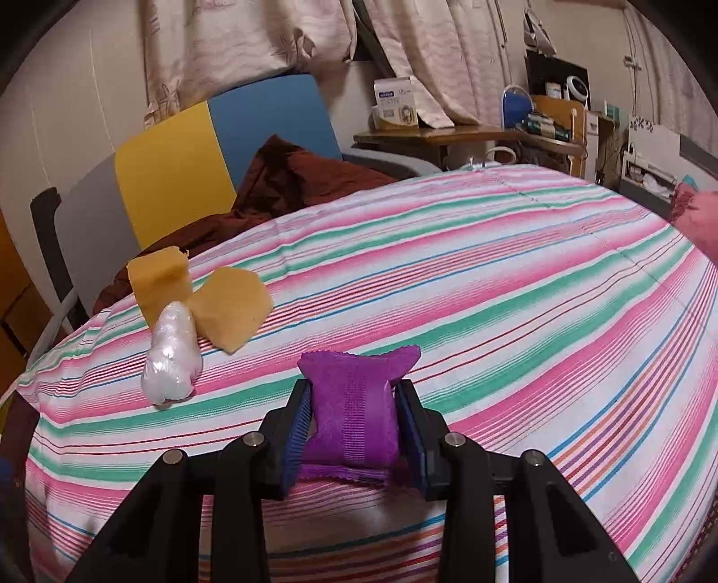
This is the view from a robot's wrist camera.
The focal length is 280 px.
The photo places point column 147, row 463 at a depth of 12.1 cm.
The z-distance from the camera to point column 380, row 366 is 11.4 cm.
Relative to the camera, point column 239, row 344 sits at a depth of 19.1 cm.
